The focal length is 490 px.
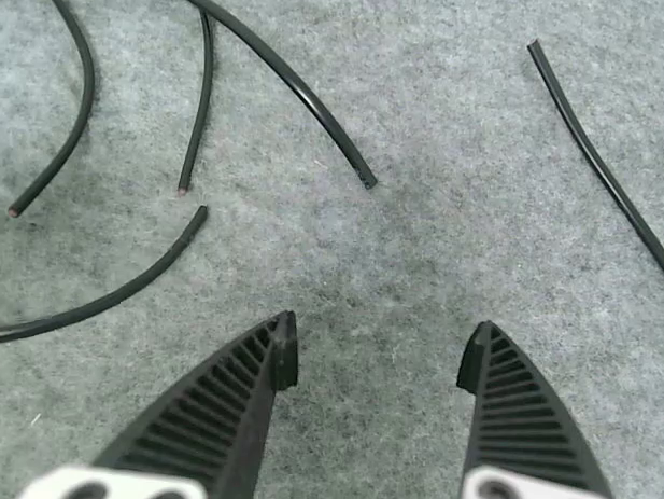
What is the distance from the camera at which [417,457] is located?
0.158 meters

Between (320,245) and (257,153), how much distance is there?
4.2 centimetres

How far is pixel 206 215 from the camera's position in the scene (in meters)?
0.168

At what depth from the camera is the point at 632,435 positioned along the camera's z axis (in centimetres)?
17.6

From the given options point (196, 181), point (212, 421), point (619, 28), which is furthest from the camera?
point (619, 28)

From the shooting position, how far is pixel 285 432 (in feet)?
0.499

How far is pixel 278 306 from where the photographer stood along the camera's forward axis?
164 mm

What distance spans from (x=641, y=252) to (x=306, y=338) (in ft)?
0.469

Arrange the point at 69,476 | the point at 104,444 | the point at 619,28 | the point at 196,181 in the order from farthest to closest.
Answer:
the point at 619,28, the point at 196,181, the point at 104,444, the point at 69,476

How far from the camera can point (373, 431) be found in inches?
6.21

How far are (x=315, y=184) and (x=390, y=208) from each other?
29 mm

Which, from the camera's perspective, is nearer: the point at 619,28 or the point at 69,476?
the point at 69,476

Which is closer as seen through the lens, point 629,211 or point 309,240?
point 309,240

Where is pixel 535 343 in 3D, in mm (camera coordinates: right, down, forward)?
(74, 34, 180)

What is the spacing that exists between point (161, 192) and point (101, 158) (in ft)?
0.077

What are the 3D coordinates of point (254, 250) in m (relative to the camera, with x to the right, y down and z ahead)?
(-0.027, 0.000, 0.168)

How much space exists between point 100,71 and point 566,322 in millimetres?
195

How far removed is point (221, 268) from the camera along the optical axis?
16.4 centimetres

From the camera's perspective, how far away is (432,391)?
0.166 meters

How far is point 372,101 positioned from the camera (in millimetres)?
198

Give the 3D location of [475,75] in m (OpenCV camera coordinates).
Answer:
(0.062, -0.075, 0.214)

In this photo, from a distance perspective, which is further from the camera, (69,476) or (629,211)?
(629,211)

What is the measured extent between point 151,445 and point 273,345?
38 mm
